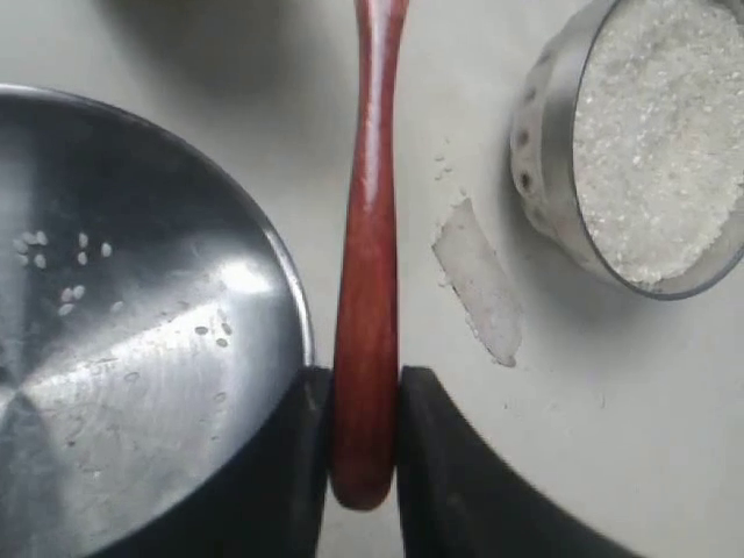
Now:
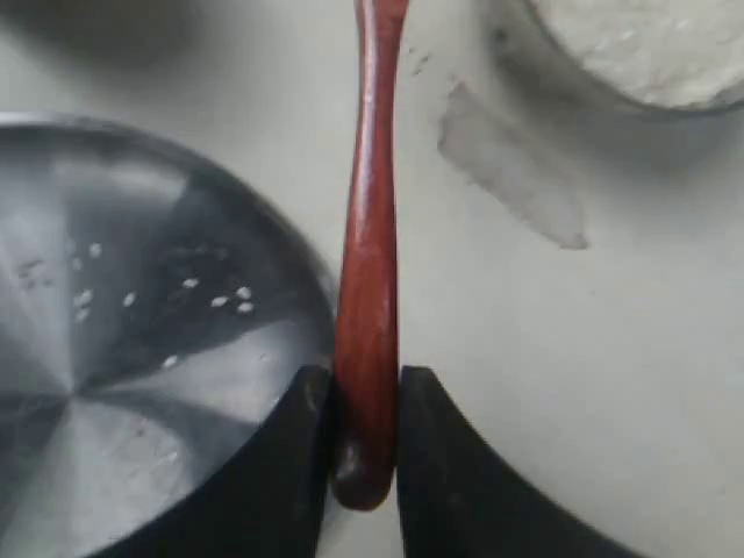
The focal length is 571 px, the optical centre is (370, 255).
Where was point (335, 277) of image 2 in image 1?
[318, 338]
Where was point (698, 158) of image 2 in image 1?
[613, 317]
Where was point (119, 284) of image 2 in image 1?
[115, 289]
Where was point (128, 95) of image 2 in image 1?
[189, 112]
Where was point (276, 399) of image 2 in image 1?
[226, 442]
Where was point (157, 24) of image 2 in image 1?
[239, 58]
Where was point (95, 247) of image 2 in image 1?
[106, 246]
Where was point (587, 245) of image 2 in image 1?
[514, 365]
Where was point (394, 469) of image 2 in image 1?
on the gripper
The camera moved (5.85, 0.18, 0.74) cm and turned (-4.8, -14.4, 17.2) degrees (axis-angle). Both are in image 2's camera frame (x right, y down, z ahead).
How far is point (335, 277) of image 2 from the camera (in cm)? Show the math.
Match in image 1: (318, 338)
Lens distortion: small
Corrected for the turn = (318, 338) rotated by (4.8, 14.4, -17.2) degrees = (480, 281)
Parallax in x = 480 − 335 = 145 px
Pixels from centre = 480 − 370 = 110 px
Depth = (focal length × move right − pixels from centre × move ahead) / parallax = (571 × 5.85 − 110 × 0.74) / 145 = (3340.35 − 81.4) / 145 = 3258.95 / 145 = 22.5 cm
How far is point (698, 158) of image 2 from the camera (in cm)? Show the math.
Match in image 1: (613, 317)
Lens distortion: small
Corrected for the turn = (613, 317) rotated by (4.8, 14.4, -17.2) degrees = (807, 165)
Parallax in x = 807 − 698 = 109 px
Pixels from centre = 807 − 370 = 437 px
Depth = (focal length × move right − pixels from centre × move ahead) / parallax = (571 × 5.85 − 437 × 0.74) / 109 = (3340.35 − 323.38) / 109 = 3016.97 / 109 = 27.7 cm
